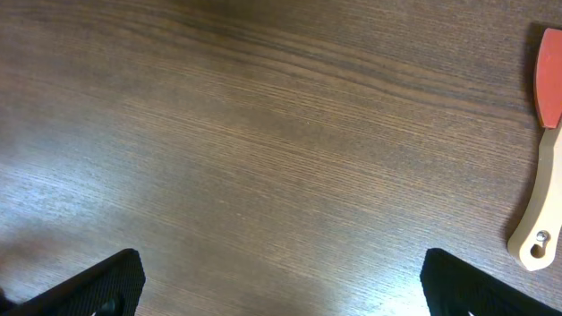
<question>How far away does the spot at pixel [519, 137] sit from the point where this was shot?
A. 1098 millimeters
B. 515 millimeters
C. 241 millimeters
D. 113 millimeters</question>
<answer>C.</answer>
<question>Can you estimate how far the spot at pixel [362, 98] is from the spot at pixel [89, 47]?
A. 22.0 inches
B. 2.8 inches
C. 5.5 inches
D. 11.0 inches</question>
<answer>D.</answer>
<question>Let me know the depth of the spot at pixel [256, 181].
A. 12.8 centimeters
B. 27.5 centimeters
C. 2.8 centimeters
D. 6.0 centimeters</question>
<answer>B.</answer>
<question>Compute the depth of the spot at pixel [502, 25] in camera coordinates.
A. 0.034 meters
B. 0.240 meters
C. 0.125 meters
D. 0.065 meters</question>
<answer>B.</answer>
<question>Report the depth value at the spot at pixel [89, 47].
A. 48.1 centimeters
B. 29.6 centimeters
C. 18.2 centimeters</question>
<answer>B.</answer>
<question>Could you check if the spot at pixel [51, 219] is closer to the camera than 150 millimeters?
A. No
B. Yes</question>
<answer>A.</answer>
